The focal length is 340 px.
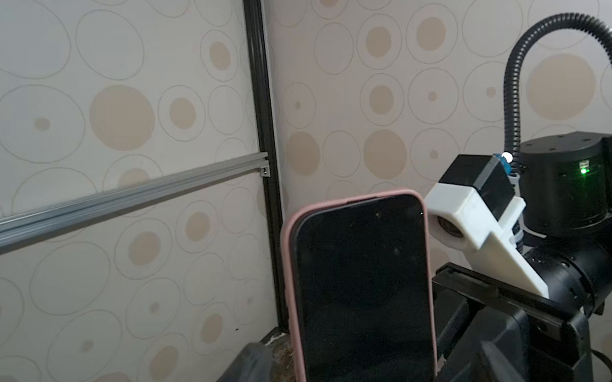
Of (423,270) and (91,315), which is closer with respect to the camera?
(423,270)

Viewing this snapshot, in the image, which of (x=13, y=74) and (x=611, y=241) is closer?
(x=611, y=241)

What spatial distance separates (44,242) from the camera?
0.591 m

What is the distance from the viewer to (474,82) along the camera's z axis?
604mm

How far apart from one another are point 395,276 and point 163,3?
717 millimetres

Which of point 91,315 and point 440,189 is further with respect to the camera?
point 91,315

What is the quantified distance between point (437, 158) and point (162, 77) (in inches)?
22.07

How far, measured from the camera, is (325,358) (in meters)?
0.159

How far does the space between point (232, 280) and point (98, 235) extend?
12.57 inches

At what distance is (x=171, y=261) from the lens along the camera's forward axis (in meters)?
0.758

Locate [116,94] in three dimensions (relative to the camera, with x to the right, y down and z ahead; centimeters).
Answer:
(-31.2, -15.7, 64.6)

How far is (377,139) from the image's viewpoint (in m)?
0.749

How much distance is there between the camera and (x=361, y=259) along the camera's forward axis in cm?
16.0

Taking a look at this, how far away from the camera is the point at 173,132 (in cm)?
73.4

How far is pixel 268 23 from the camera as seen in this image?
2.811 feet

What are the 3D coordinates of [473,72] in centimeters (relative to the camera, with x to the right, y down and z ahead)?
(32.1, -21.3, 60.2)

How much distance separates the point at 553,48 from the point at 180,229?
0.778 meters

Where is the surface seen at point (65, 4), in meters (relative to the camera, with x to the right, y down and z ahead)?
(-0.355, -0.267, 0.578)

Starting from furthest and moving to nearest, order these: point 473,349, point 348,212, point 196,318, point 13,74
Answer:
point 196,318 → point 13,74 → point 473,349 → point 348,212

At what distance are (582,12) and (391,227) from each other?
1.954 ft

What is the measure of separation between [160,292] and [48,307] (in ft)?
0.572

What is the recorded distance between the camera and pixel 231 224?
0.871 meters

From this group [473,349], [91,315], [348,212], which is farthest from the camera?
[91,315]
